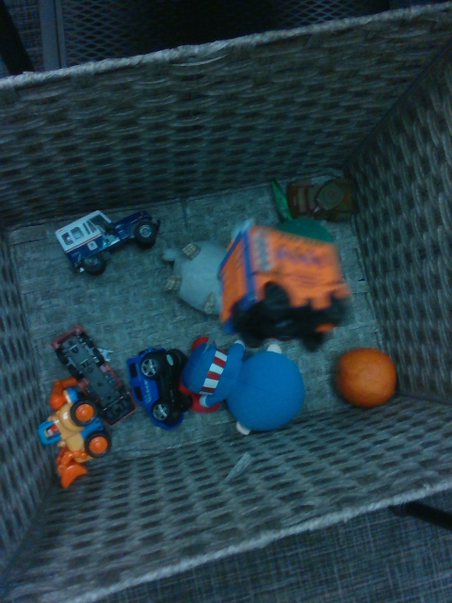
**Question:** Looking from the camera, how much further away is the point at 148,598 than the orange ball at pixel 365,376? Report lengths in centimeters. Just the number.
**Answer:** 16.4

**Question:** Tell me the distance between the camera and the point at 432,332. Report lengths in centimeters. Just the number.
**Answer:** 39.5

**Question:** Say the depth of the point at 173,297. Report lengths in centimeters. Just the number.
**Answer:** 44.5

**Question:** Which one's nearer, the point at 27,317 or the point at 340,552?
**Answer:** point at 27,317

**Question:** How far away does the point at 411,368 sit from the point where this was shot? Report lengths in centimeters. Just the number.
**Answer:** 42.9

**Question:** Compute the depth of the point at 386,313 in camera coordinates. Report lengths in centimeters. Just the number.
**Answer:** 44.7

